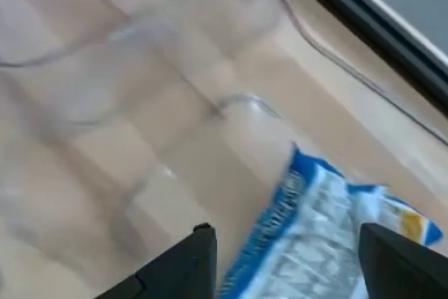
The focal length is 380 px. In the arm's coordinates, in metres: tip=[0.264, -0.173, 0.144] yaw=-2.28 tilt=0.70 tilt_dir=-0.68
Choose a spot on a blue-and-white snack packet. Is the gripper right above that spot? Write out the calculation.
Blue-and-white snack packet: at (327, 278)
Going straight down, the gripper lands at: (286, 278)
Offset right in the image ≈ 0.023 m
Offset up in the image ≈ 0.000 m
Image right, in the arm's axes = (cos(yaw), sin(yaw)) = (cos(-2.28), sin(-2.28)) = (-0.651, -0.759)
Image up, in the arm's axes = (-sin(yaw), cos(yaw)) = (0.759, -0.651)
Move = offset right × image right + offset up × image up = 0.023 × (-0.651, -0.759) + 0.000 × (0.759, -0.651) = (-0.015, -0.017) m
New position = tip + move = (0.264, -0.173) + (-0.015, -0.017) = (0.249, -0.190) m
Distance to move = √((-0.015)² + (-0.017)²) = 0.023 m
Lined up (within 0.02 m)? 0.023 ≥ 0.02, so no
